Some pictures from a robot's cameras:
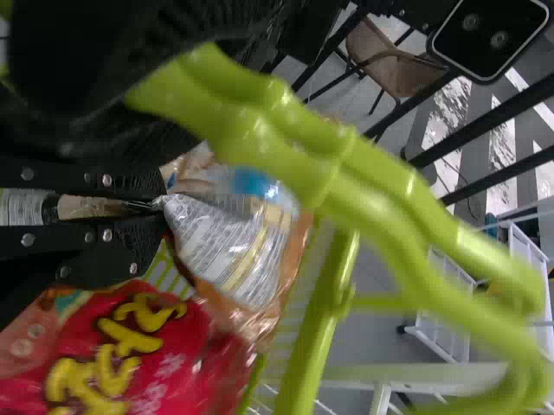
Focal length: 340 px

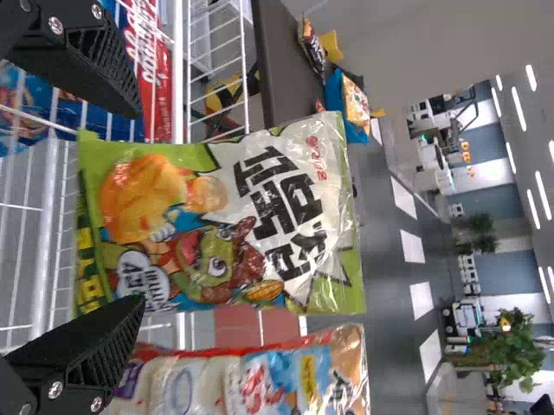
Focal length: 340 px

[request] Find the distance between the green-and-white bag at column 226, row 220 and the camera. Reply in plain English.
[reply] The green-and-white bag at column 226, row 220 has a depth from the camera of 0.25 m.
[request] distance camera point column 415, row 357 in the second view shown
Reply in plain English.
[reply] From where the picture was taken, point column 415, row 357 in the second view shown is about 4.78 m away.
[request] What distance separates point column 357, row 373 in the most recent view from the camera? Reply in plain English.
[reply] The camera sees point column 357, row 373 in the most recent view at a depth of 0.21 m.
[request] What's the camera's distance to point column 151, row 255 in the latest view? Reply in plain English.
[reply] Seen from the camera, point column 151, row 255 in the latest view lies at a depth of 0.24 m.
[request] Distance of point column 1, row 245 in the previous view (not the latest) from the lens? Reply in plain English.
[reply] Point column 1, row 245 in the previous view (not the latest) has a depth from the camera of 0.09 m.
